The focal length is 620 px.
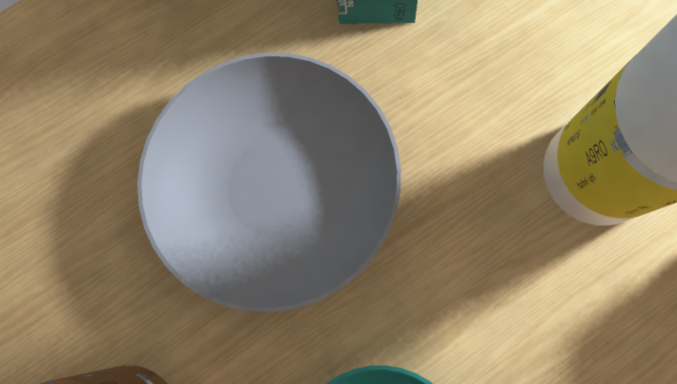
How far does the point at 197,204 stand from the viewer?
1.619ft

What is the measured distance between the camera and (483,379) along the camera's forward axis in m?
0.465

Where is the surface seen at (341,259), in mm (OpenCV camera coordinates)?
(3, 50, 467)

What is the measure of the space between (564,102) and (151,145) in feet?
1.076

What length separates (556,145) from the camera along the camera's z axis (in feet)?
1.507

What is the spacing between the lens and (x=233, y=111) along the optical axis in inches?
19.74

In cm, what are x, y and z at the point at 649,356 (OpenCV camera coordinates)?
(23.2, 12.3, 46.0)

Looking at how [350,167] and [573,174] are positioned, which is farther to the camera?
[350,167]

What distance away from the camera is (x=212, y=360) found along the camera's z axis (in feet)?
1.577

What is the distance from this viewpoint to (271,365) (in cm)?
47.7

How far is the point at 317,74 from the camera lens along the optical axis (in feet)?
1.580

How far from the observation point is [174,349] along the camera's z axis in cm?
48.4

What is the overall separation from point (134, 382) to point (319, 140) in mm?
222

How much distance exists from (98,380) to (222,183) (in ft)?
0.564

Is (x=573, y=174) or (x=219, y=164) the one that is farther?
(x=219, y=164)

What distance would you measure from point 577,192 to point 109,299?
1.188ft
